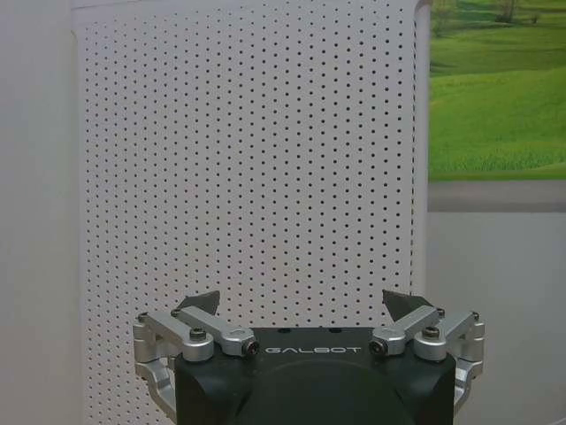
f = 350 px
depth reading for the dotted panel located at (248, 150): 20 inches
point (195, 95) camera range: 20 inches
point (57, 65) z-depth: 24 inches
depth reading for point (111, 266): 22 inches
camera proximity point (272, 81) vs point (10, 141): point (272, 81)
